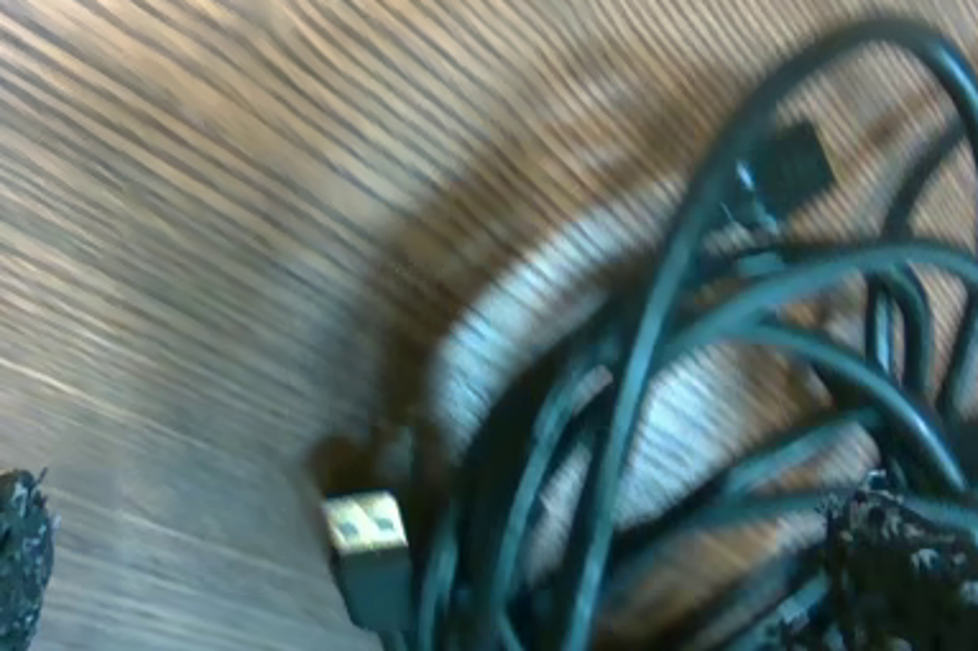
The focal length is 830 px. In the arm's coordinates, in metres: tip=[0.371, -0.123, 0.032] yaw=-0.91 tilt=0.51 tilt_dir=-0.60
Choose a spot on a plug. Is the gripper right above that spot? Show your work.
Plug: at (374, 565)
Where the gripper would land: (316, 370)
Offset right in the picture ≈ 0.005 m
Offset up in the picture ≈ -0.031 m
Picture right, in the arm's axes = (cos(yaw), sin(yaw)) = (cos(-0.91), sin(-0.91)) = (0.614, -0.790)
Picture up, in the arm's axes = (-sin(yaw), cos(yaw)) = (0.790, 0.614)
Move = offset right · picture right + offset up · picture up = 0.005 · (0.614, -0.790) + (-0.031) · (0.790, 0.614) = (-0.021, -0.023) m
Target = tip + move = (0.371, -0.123) + (-0.021, -0.023) = (0.350, -0.146) m
Distance to move = √((-0.021)² + (-0.023)²) = 0.031 m
Lined up (within 0.02 m)? 0.031 ≥ 0.02, so no
